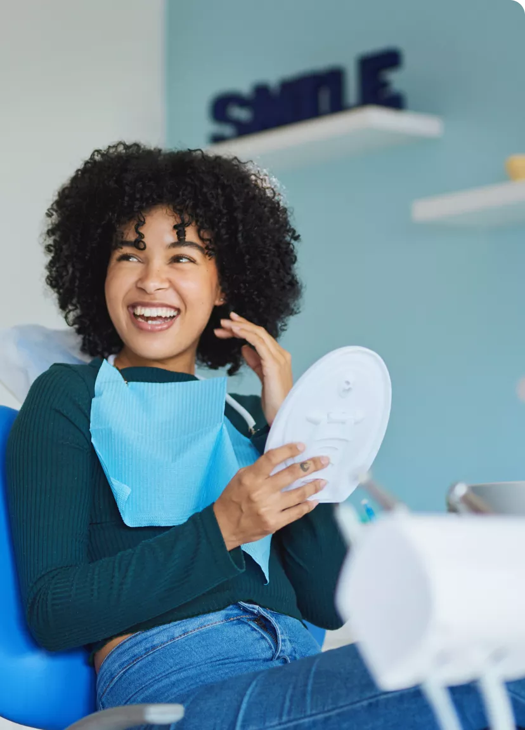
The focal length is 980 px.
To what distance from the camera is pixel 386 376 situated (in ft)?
3.42

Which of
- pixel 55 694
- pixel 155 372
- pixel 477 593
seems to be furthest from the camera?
pixel 155 372

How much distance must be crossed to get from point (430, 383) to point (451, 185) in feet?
1.93

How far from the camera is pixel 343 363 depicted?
0.99 m

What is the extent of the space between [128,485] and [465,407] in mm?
1838

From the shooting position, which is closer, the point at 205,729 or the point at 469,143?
the point at 205,729

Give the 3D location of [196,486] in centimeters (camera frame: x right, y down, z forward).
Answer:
(-8, 15, 123)

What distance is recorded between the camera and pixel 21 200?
3.42 m

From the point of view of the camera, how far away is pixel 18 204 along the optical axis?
341cm

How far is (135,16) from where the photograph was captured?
380 centimetres

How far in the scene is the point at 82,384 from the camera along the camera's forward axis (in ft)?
4.06

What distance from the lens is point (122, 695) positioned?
110 centimetres

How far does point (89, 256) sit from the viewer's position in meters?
1.53

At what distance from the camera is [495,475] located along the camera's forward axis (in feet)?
9.02

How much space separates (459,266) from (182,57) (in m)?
1.59

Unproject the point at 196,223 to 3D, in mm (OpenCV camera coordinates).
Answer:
(-97, -209, 1458)

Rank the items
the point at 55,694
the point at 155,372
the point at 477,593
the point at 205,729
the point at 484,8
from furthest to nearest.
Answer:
the point at 484,8
the point at 155,372
the point at 55,694
the point at 205,729
the point at 477,593

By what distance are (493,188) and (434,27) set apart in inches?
26.3

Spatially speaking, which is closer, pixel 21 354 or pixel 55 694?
pixel 55 694

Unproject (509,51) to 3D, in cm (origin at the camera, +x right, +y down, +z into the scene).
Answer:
(69, -87, 274)

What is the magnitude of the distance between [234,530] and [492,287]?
190 cm

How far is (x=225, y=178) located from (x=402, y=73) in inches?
65.8

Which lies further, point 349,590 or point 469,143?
point 469,143
